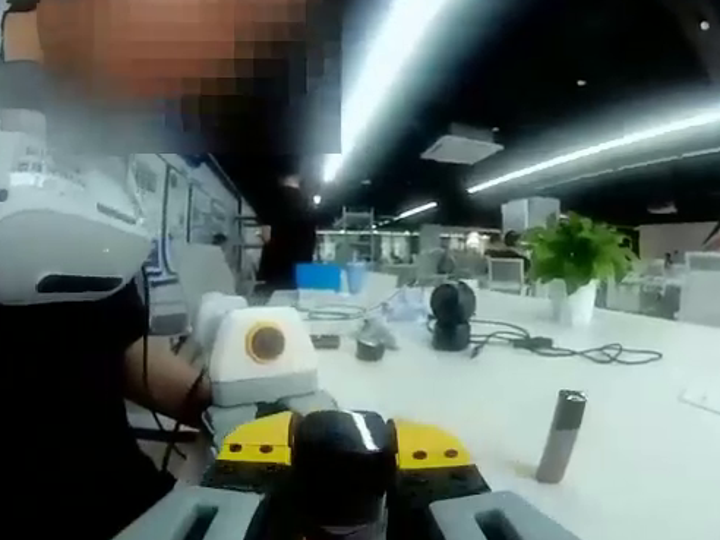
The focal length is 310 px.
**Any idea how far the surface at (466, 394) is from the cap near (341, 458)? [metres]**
0.4 metres

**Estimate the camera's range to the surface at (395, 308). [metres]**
0.8 metres

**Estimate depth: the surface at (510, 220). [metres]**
4.3 metres

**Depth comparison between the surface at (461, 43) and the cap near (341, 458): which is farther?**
the surface at (461, 43)

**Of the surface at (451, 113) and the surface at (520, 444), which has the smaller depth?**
the surface at (520, 444)

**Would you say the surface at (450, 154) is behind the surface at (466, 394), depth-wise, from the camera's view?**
yes

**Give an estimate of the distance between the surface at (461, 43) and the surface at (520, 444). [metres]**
2.6 metres

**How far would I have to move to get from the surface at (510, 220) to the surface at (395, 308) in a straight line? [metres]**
4.2 metres

